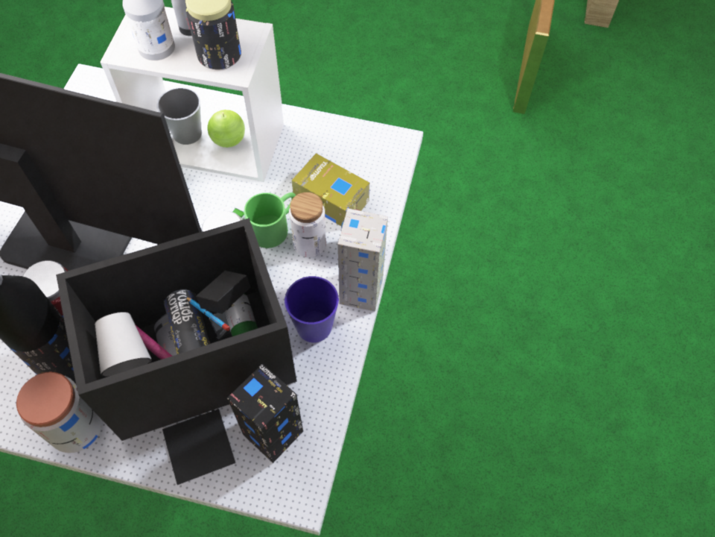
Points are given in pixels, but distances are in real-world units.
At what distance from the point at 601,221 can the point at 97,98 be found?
1.887 m

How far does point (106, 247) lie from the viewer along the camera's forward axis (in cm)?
135.8

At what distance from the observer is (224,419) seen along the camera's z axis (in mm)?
1208

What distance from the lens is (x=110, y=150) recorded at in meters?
1.058

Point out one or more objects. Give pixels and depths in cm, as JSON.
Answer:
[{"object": "pencil", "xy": [208, 314], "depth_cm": 112.3}]

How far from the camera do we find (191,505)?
1.982 meters

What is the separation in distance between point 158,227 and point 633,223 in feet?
5.772

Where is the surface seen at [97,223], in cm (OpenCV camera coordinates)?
(-45.8, -7.9, 128.0)

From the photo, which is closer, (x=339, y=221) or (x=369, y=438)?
(x=339, y=221)

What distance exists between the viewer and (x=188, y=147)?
58.08 inches

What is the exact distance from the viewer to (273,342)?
3.541 feet

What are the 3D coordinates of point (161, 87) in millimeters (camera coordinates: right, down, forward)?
(-400, -368, 1484)

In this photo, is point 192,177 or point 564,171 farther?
point 564,171

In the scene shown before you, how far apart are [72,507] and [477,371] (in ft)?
3.930

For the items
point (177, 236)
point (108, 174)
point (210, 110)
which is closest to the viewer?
point (108, 174)

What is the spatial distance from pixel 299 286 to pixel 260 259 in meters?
0.142

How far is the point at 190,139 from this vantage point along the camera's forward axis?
4.807 feet

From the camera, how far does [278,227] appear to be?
4.364 ft
